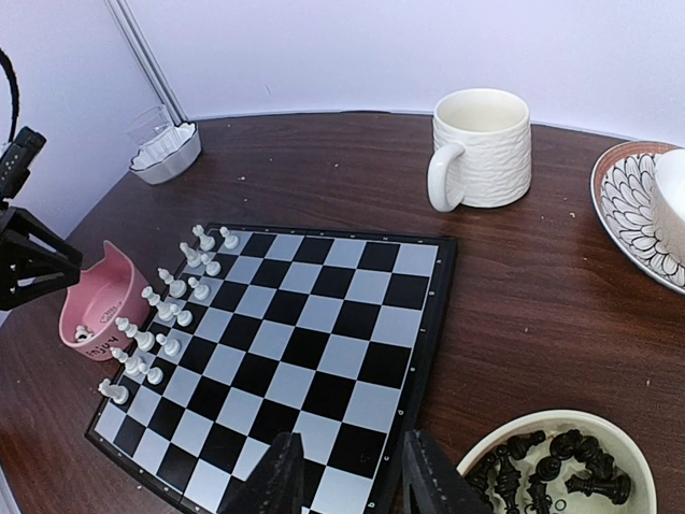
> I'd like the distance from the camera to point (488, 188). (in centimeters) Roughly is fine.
About 31 centimeters
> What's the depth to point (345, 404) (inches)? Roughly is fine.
About 9 inches
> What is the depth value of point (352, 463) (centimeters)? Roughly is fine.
About 21 centimeters
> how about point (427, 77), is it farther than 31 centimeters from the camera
Yep
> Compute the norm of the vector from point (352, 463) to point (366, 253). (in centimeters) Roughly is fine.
About 18 centimeters
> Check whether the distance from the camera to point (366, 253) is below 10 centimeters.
Nope
